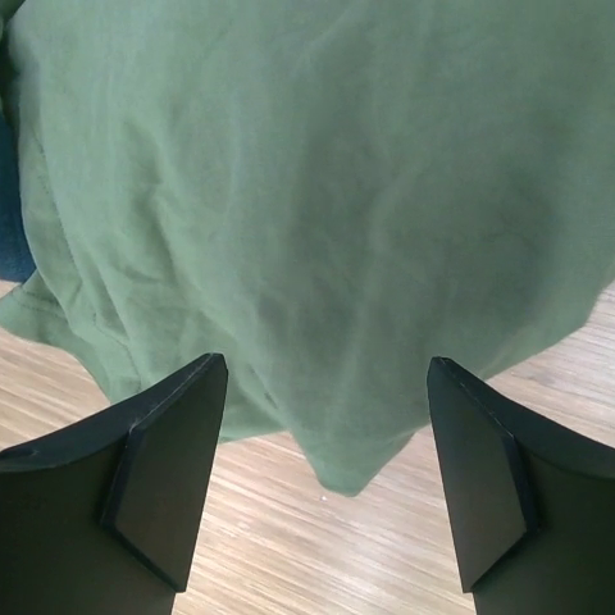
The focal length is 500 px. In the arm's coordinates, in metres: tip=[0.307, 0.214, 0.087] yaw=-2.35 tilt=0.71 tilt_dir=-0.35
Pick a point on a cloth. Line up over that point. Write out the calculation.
Cloth: pixel (332, 192)
Spot straight below the gripper: (355, 337)
Error right in the picture ~ -0.007 m
Error up in the picture ~ 0.050 m
Picture right, in the arm's axes = (cos(yaw), sin(yaw)) = (cos(-2.35), sin(-2.35)) = (-0.703, -0.711)
Picture up, in the arm's axes = (-sin(yaw), cos(yaw)) = (0.711, -0.703)
Move = error right * picture right + error up * picture up = -0.007 * (-0.703, -0.711) + 0.050 * (0.711, -0.703) = (0.040, -0.030) m
New position = tip + move = (0.307, 0.214) + (0.040, -0.030) = (0.347, 0.184) m
Distance to move = sqrt(0.040**2 + (-0.030)**2) = 0.050 m
Lined up already (within 0.02 m)? 0.050 >= 0.02, so no
